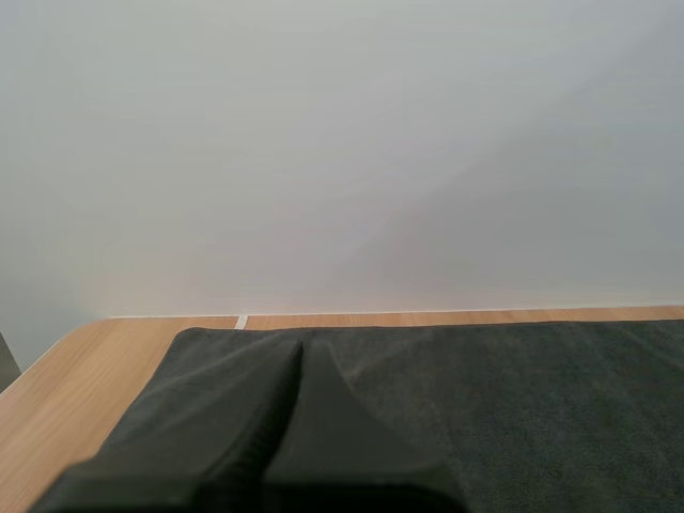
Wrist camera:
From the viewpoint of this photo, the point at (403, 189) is 467 mm away.
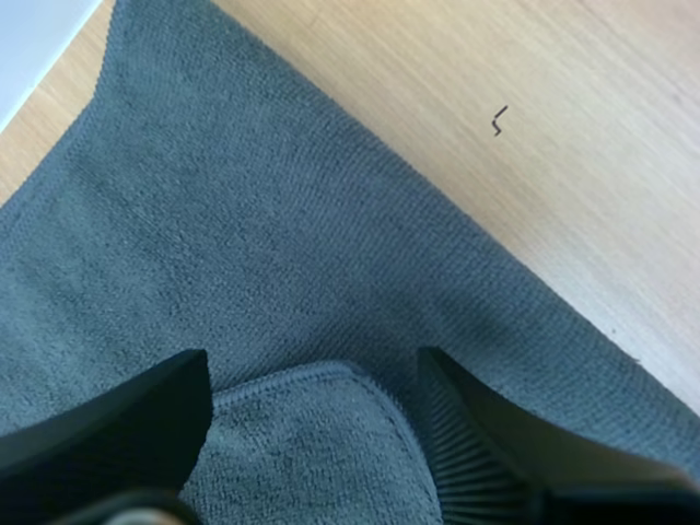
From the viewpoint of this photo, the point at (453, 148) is 138 mm away.
